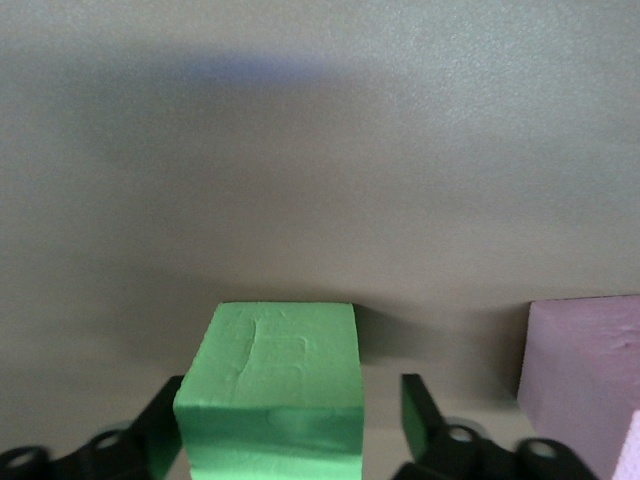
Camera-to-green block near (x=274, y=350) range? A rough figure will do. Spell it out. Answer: One hundred thirty-one millimetres.
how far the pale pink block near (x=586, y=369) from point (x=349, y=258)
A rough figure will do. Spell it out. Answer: Ninety-three millimetres.
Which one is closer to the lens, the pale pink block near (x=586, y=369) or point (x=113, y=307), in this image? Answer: The pale pink block near (x=586, y=369).
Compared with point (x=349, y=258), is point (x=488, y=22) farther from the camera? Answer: Nope.
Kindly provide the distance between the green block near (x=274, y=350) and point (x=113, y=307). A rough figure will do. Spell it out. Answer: Eighty-eight millimetres.
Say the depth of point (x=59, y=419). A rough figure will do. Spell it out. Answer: Two hundred one millimetres.
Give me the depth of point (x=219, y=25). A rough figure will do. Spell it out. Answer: One hundred twenty-nine millimetres.
